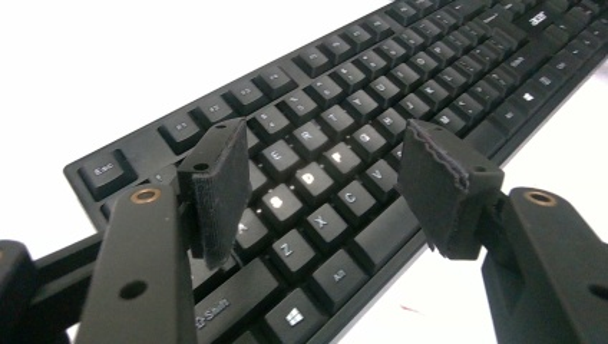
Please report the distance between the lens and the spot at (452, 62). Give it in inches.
I'd estimate 7.8 inches.
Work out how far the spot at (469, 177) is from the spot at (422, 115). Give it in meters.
Somewhere around 0.103 meters.
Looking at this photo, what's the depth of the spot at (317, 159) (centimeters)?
Approximately 15.3 centimeters.
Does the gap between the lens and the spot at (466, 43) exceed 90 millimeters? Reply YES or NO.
YES.
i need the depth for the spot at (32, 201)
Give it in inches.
I'd say 5.7 inches.
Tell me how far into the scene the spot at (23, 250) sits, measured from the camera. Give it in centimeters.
6.0 centimeters from the camera.
